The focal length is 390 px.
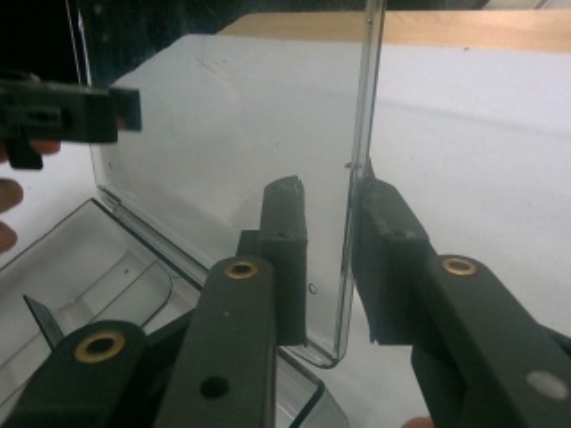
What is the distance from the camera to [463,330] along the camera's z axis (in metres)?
0.056

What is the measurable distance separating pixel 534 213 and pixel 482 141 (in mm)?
57

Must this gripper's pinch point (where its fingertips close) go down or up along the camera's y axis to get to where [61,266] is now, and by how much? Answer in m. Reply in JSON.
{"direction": "down", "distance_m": 0.023}

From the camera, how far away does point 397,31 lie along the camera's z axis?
37.6cm

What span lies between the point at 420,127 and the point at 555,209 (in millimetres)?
94

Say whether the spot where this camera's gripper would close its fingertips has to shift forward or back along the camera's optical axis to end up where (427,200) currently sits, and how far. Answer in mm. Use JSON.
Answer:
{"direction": "forward", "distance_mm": 84}

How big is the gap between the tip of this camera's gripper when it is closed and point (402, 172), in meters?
0.121

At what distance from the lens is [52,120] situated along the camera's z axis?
175 mm

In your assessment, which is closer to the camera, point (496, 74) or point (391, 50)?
point (496, 74)

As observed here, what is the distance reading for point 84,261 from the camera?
0.763 feet

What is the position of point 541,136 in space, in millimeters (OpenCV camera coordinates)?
(135, -41, 199)

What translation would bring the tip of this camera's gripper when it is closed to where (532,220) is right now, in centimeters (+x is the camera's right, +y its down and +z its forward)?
(9.8, -0.4, 5.6)

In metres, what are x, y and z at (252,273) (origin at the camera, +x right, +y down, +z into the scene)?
(-0.006, 0.011, 0.070)

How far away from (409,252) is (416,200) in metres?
0.131

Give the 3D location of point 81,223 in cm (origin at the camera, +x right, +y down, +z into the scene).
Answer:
(-11.5, 0.6, 22.2)

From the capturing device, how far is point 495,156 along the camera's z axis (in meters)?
0.201

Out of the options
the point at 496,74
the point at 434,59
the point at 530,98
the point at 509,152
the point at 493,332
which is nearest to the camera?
the point at 493,332

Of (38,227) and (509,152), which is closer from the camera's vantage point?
(509,152)

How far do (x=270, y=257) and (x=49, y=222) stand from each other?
30.2 cm

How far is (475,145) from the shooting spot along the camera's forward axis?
211 mm

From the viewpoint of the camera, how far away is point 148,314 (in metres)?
0.205

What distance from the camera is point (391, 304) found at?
79 millimetres

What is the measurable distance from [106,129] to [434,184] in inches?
6.46

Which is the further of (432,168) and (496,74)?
(496,74)

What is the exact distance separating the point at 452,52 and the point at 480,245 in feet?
0.586

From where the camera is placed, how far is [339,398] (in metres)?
0.147

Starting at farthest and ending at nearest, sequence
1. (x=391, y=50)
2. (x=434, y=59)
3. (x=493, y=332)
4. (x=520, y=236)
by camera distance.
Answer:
1. (x=391, y=50)
2. (x=434, y=59)
3. (x=520, y=236)
4. (x=493, y=332)
